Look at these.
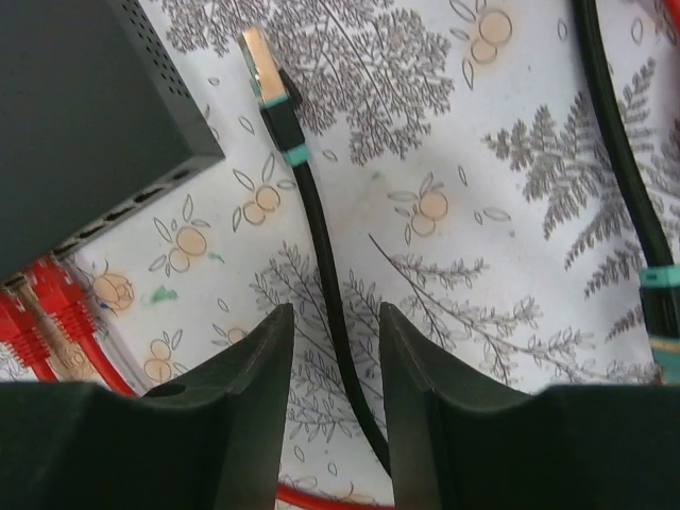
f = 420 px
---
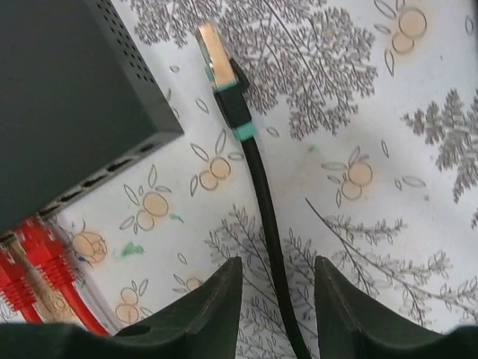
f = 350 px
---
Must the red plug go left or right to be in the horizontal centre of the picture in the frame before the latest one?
right

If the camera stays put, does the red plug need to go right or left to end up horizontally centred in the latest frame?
right

